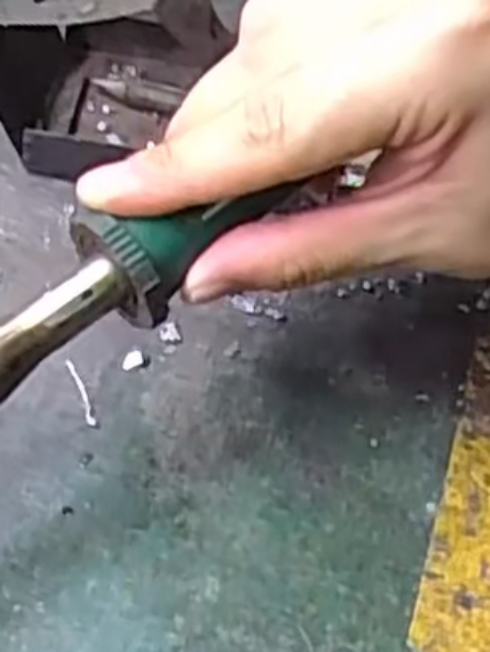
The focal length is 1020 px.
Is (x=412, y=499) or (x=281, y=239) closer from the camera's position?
(x=281, y=239)

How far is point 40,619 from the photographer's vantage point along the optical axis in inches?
10.27

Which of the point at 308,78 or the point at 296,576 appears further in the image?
the point at 296,576

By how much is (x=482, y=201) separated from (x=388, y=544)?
10.0 centimetres

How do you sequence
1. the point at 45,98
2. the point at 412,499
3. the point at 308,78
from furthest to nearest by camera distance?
the point at 45,98 > the point at 412,499 > the point at 308,78

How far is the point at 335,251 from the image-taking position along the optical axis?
25.8cm

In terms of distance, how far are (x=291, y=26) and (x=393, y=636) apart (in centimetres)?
15.7

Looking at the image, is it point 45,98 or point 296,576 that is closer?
point 296,576

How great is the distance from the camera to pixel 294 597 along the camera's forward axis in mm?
276

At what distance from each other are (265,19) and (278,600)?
0.149 m

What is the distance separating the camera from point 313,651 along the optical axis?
0.875 ft

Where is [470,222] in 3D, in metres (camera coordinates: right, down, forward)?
(0.052, -0.023, 0.253)

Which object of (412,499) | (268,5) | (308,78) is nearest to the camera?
(308,78)

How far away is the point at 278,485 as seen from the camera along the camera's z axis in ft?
0.974

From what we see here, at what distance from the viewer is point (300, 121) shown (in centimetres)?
23.5

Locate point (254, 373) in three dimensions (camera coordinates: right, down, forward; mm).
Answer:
(3, 15, 322)

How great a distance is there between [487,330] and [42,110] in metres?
0.175

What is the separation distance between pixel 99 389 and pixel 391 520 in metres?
0.095

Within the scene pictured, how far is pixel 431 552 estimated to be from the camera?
29.2cm

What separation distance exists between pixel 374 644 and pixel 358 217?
0.366 feet

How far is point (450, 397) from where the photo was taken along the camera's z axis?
0.327 m

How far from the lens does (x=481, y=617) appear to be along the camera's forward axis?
0.921ft

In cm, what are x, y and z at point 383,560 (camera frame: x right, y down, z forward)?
(3.9, 6.6, 28.8)
